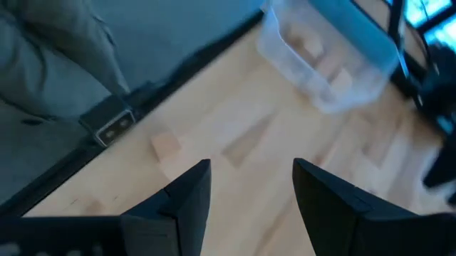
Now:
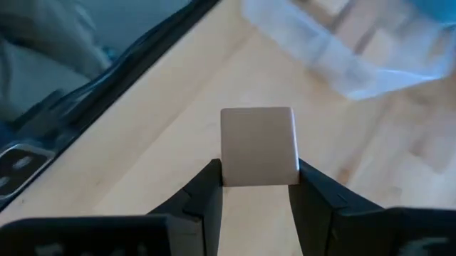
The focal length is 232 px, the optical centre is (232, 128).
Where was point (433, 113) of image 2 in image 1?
[376, 128]
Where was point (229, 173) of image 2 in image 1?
moved
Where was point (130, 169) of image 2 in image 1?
[181, 141]
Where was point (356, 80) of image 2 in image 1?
[327, 99]
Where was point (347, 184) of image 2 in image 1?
[319, 167]
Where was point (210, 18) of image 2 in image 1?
[235, 50]
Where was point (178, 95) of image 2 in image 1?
[213, 97]
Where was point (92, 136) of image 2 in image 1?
[157, 117]
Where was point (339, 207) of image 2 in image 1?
on the gripper
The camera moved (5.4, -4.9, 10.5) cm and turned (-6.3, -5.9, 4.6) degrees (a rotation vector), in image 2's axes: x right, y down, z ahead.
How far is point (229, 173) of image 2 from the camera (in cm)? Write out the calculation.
Same point in image 1: it moved, so can't triangulate
Depth ≈ 8.5 cm
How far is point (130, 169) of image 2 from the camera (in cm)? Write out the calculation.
Same point in image 1: (181, 141)
Lens distortion: small
With the camera's turn undone = (181, 141) rotated by (6.3, 5.9, -4.6) degrees = (206, 118)
Parallax in x = 206 − 130 = 76 px
Pixels from centre = 206 − 232 = -26 px
Depth = (focal length × move right − pixels from centre × move ahead) ÷ parallax = (232 × 5.4 − (-26) × 10.5) ÷ 76 = (1252.8 − (-273)) ÷ 76 = 1525.8 ÷ 76 = 20.1 cm
